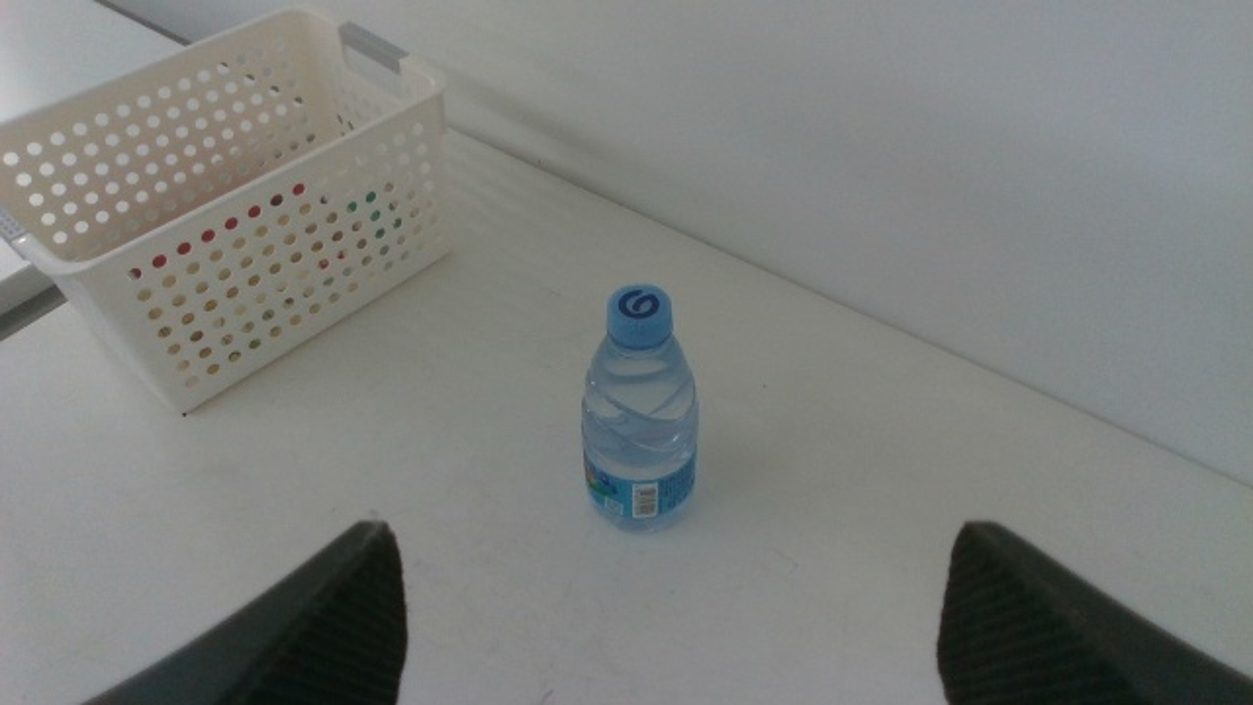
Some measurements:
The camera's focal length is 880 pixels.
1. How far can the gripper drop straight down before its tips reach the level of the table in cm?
34.5
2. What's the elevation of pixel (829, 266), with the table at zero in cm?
2.8
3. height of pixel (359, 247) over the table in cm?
5.6
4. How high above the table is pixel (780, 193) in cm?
7.4
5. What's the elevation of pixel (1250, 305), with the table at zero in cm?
12.5
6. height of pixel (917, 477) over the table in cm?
0.0
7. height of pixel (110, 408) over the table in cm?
0.0
